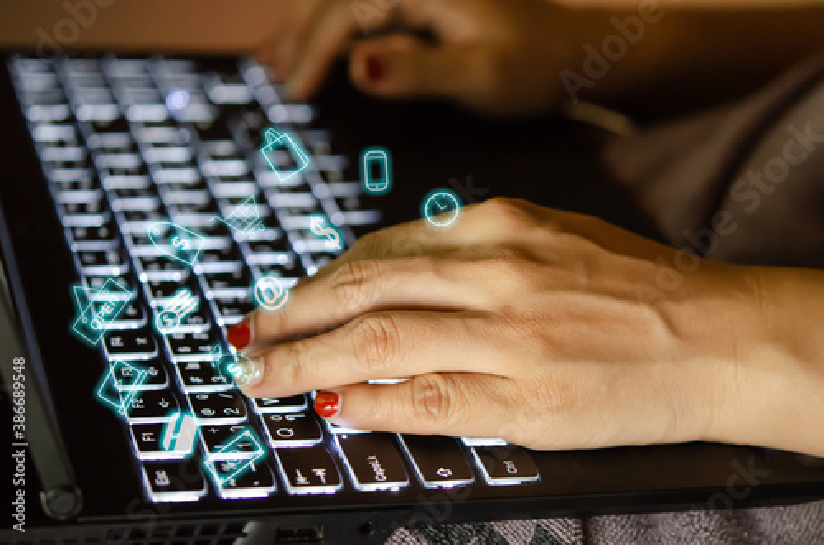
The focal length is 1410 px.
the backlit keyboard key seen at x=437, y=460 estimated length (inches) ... 1
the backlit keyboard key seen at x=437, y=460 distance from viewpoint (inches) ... 17
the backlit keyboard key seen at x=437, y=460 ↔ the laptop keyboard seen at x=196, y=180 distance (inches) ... 7
